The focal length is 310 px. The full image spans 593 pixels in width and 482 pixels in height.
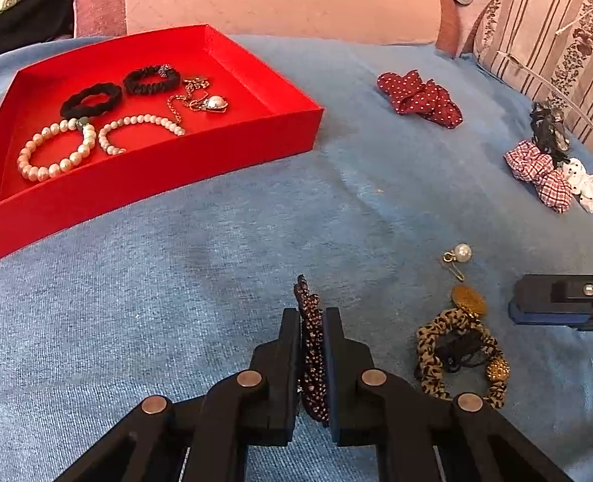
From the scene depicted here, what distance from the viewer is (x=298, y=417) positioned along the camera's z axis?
108 mm

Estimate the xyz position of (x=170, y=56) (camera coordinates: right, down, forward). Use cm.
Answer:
(-14.7, -20.9, 28.8)

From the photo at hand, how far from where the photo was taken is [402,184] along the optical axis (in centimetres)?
21.7

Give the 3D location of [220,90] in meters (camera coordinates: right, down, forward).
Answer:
(-0.070, -0.136, 0.252)

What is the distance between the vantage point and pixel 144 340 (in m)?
0.118

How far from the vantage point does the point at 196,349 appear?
0.120 m

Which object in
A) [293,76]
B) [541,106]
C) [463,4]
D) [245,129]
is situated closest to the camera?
[245,129]

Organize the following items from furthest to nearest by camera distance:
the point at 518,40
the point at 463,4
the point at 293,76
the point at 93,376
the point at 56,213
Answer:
the point at 463,4, the point at 518,40, the point at 293,76, the point at 56,213, the point at 93,376

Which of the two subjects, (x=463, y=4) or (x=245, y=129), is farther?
(x=463, y=4)

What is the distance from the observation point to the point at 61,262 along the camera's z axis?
0.419ft

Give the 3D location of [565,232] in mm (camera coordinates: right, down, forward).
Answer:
(276, -8, 230)

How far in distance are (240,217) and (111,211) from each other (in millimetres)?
77

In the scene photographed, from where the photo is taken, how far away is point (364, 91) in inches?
12.11

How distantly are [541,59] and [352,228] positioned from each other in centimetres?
65.4

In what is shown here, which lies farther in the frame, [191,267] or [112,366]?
[191,267]

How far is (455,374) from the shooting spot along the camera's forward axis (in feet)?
0.421

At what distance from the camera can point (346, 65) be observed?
355mm

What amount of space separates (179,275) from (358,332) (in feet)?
0.290

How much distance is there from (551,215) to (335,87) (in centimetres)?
27.1

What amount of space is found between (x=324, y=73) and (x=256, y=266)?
0.272 meters

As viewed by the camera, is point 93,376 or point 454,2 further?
point 454,2

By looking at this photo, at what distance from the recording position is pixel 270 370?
0.086m

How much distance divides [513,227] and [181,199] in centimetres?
25.2
